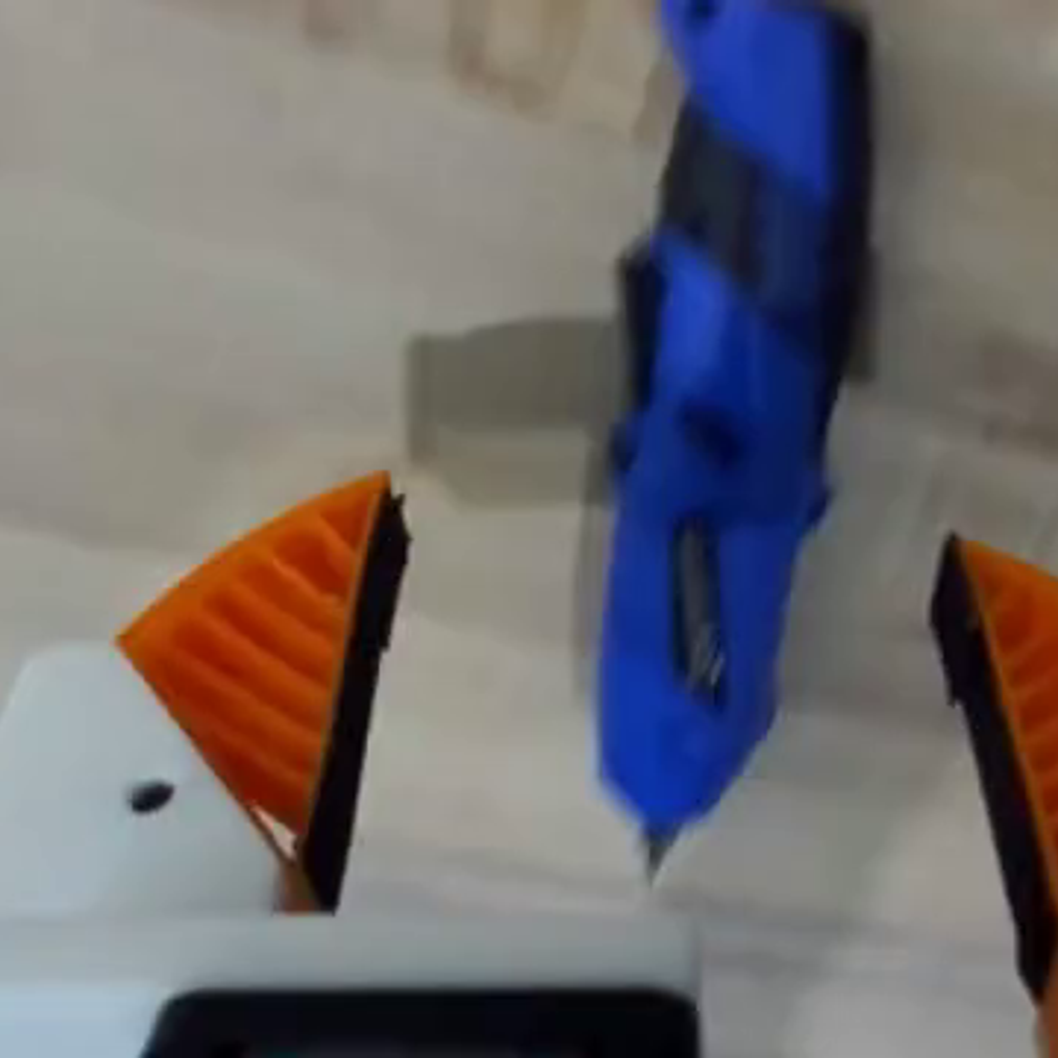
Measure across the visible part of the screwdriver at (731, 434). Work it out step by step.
Actual span ≈ 4.9 cm
Endpoints: (619, 425), (827, 442)
Apparent span = √((827 − 619)² + (442 − 425)²) = 209 px
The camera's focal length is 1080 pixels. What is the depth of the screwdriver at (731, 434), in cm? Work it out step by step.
Distance from the camera = focal length × actual span / apparent span = 1080 × 4.9 / 209 = 25.3 cm
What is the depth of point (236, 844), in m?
0.135
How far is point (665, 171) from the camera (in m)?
0.239
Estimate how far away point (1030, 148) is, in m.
0.260
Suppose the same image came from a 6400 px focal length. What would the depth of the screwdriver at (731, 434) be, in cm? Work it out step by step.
Distance from the camera = focal length × actual span / apparent span = 6400 × 4.9 / 209 = 150.0 cm
